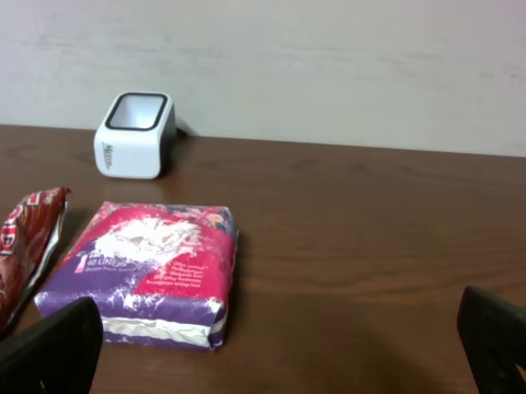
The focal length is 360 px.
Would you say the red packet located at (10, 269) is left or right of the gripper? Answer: For the red packet located at (10, 269), it's left.
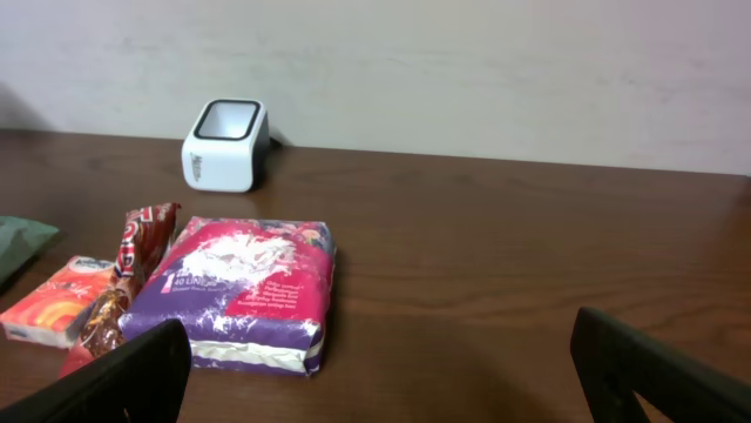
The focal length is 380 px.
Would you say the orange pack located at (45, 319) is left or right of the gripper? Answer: For the orange pack located at (45, 319), it's left.
